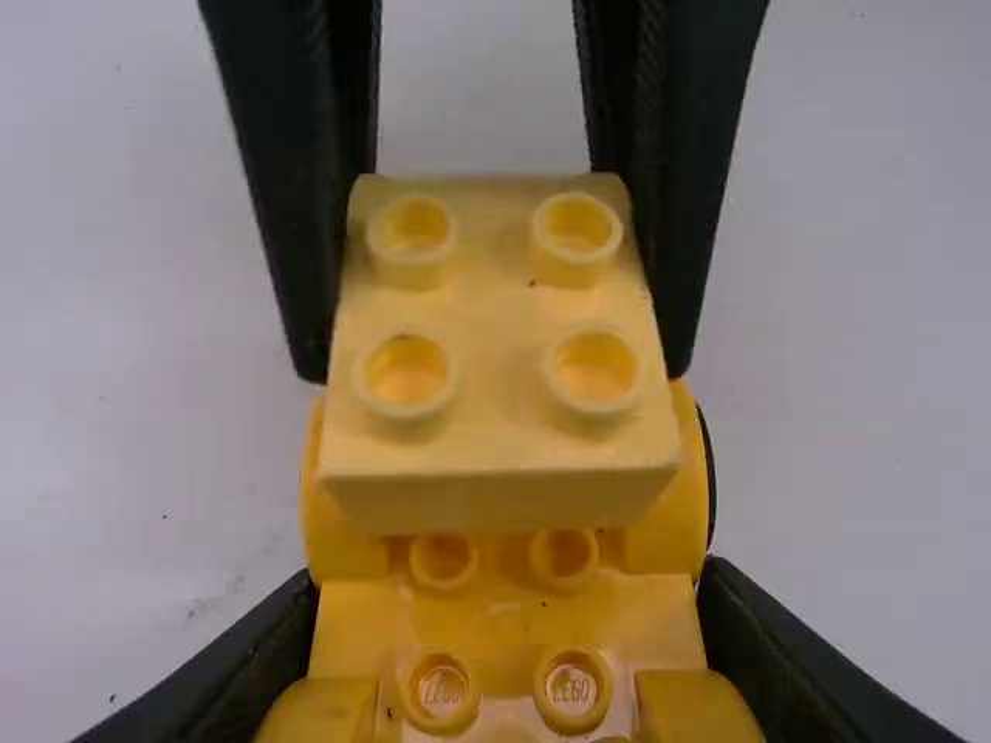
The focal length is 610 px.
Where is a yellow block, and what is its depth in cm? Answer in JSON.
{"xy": [500, 395], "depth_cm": 6.0}
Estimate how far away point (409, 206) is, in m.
0.067
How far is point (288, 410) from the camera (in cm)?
12.5
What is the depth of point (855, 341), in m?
0.129
